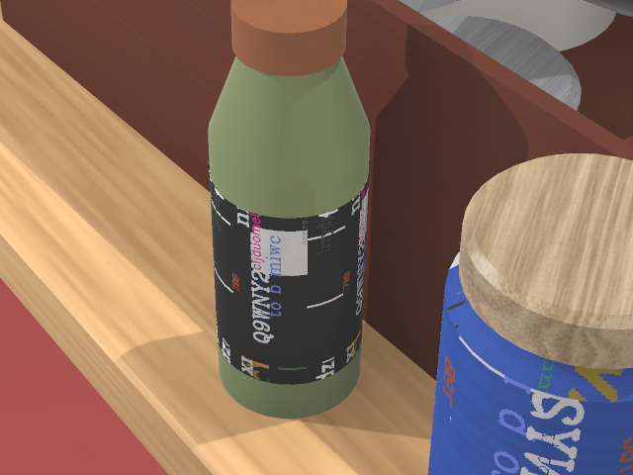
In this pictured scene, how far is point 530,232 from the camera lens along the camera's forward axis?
30.4 cm

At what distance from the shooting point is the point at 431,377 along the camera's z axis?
0.462m

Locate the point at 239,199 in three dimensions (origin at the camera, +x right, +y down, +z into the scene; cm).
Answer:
(-2.1, -1.0, 39.7)

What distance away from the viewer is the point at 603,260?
0.297 m

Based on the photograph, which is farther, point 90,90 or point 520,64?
point 90,90

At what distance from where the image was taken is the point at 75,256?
0.503m

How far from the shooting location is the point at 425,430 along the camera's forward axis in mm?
445

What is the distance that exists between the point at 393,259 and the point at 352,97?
7.5 centimetres

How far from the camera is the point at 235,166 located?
391mm

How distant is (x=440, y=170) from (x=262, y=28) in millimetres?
73

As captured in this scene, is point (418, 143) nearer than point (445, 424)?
No

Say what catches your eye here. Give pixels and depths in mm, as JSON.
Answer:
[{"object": "bottle", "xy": [289, 210], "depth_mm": 394}]

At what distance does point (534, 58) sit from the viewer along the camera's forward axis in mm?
531

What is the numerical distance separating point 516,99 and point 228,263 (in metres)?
0.097

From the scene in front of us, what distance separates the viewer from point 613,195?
0.313 m

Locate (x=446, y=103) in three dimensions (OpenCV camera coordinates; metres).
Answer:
(0.035, -0.036, 0.397)

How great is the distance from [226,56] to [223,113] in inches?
3.62

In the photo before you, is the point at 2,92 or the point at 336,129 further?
the point at 2,92
